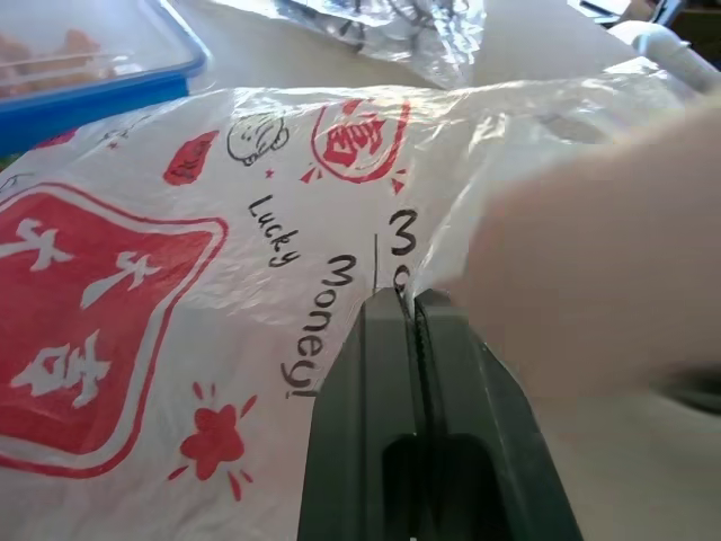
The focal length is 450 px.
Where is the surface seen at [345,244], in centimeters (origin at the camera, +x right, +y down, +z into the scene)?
(-0.4, -0.7, 12.2)

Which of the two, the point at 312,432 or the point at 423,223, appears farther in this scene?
the point at 423,223

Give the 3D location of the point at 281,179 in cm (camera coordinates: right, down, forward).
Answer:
(-2.5, -2.9, 14.0)

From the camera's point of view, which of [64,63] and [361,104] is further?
[64,63]

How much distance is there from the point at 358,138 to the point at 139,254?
80 mm

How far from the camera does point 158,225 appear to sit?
14.9 cm

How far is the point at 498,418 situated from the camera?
61 millimetres

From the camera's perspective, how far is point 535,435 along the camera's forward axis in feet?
0.198

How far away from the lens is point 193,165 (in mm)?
160

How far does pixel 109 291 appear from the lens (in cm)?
13.7

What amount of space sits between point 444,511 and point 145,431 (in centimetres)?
8.9

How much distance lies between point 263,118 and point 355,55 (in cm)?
30.5

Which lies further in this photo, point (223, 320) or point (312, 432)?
point (223, 320)

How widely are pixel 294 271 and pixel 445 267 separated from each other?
4.8 centimetres

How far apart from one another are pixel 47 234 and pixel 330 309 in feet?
0.342

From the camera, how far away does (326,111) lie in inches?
5.73

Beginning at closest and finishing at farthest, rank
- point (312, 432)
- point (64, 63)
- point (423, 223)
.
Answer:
point (312, 432) → point (423, 223) → point (64, 63)

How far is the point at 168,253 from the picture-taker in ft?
0.463

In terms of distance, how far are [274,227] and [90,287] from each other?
6.2 centimetres

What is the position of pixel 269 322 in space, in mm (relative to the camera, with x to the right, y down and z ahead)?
(-25, 14, 121)

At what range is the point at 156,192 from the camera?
160 mm

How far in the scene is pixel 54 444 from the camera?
0.388ft

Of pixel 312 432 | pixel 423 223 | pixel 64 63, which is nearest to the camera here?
pixel 312 432
